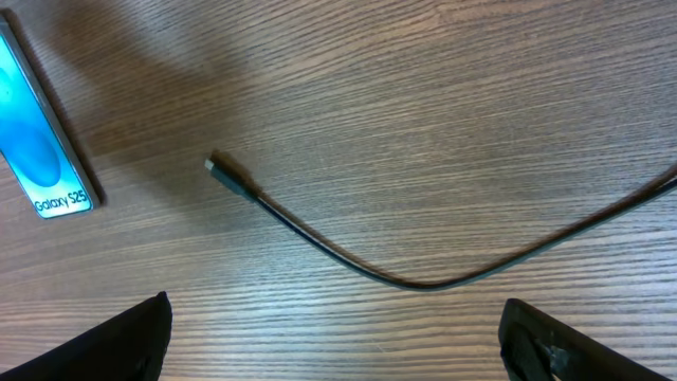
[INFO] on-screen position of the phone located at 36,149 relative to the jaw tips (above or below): above
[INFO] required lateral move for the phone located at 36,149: left
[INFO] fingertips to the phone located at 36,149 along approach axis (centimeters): 16.8
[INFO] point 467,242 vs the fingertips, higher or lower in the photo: higher
